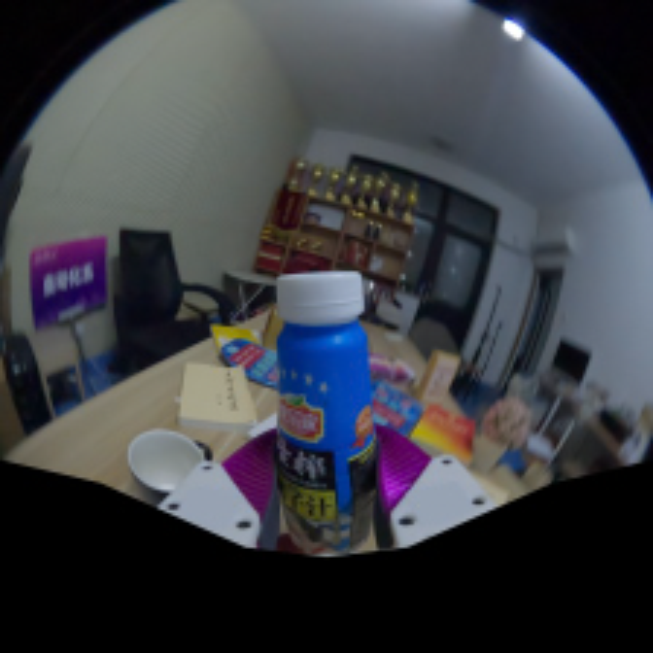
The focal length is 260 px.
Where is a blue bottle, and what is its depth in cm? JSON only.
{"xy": [325, 459], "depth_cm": 9.1}
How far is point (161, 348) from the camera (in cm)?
108.4
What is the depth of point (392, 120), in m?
2.220
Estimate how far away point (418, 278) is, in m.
3.259
